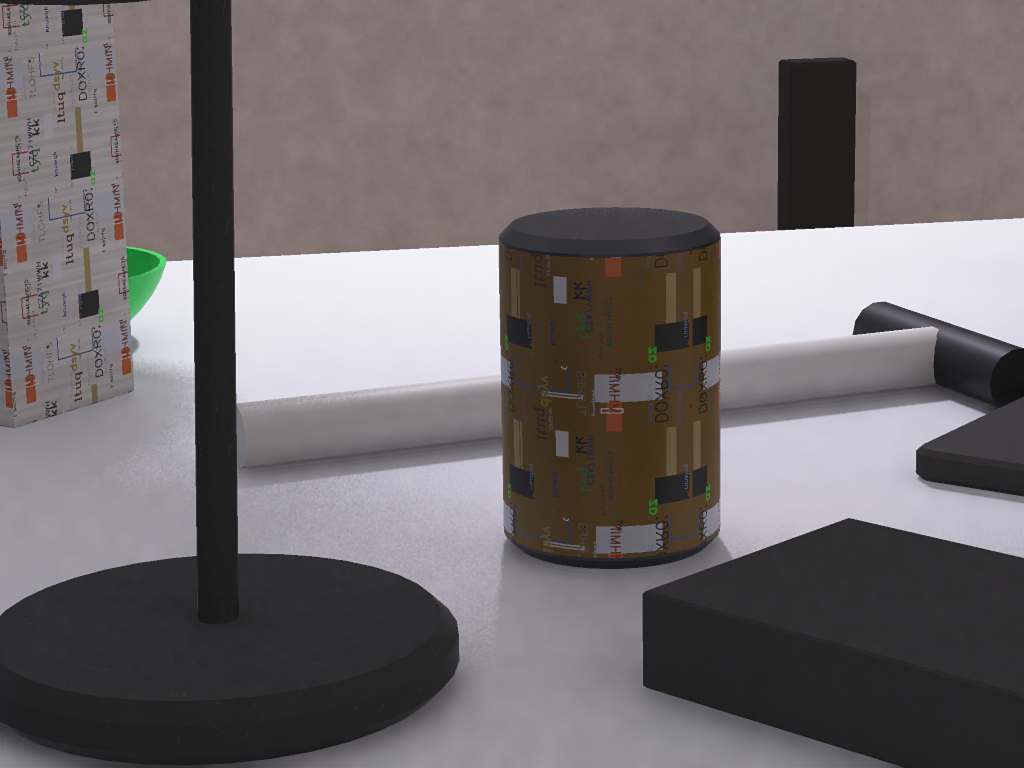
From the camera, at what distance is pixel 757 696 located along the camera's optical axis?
65.5 cm

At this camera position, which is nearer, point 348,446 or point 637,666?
point 637,666

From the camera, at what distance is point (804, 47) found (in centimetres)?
416.4

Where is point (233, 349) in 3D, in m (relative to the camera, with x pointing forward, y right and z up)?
(0.696, -0.081, 0.010)

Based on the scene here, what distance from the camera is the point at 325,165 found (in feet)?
13.606

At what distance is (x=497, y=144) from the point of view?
4162 millimetres

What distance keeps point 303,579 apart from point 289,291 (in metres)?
0.553

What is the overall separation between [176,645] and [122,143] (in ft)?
11.544

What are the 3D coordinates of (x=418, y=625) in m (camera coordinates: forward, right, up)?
(0.687, -0.027, -0.069)

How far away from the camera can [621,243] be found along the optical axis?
0.768m

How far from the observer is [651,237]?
30.39 inches

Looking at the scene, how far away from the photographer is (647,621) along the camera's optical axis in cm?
68.0

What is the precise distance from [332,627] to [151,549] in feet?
0.512

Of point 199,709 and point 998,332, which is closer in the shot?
point 199,709

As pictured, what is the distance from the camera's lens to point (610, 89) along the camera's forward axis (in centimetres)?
415.5

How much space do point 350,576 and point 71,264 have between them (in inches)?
12.90

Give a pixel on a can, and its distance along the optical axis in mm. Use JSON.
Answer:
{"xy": [610, 385], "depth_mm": 775}

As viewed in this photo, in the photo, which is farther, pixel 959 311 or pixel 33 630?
pixel 959 311
